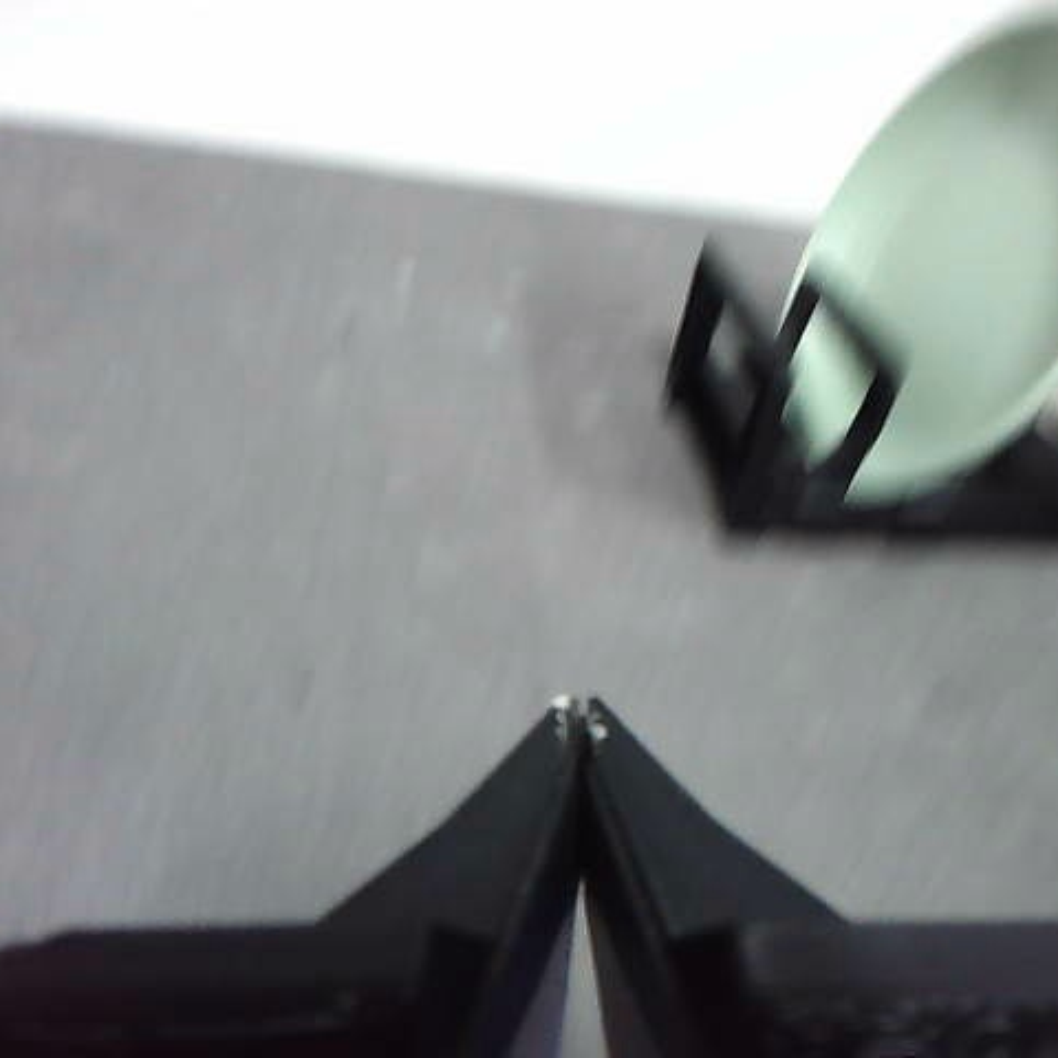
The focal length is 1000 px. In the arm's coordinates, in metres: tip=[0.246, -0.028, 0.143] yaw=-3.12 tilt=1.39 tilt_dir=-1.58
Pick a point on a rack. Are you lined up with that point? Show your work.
Rack: at (783, 441)
Going straight down, the gripper lands: below the image
Offset right in the image ≈ 0.097 m
Offset up in the image ≈ 0.265 m
Image right, in the arm's axes = (cos(yaw), sin(yaw)) = (cos(-3.12), sin(-3.12)) = (-1.000, -0.022)
Image up, in the arm's axes = (-sin(yaw), cos(yaw)) = (0.022, -1.000)
Move = offset right * image right + offset up * image up = 0.097 * (-1.000, -0.022) + 0.265 * (0.022, -1.000) = (-0.091, -0.267) m
New position = tip + move = (0.246, -0.028) + (-0.091, -0.267) = (0.155, -0.295) m
Length of the move = sqrt((-0.091)^2 + (-0.267)^2) = 0.282 m
Lined up (within 0.02 m)? 0.282 >= 0.02, so no
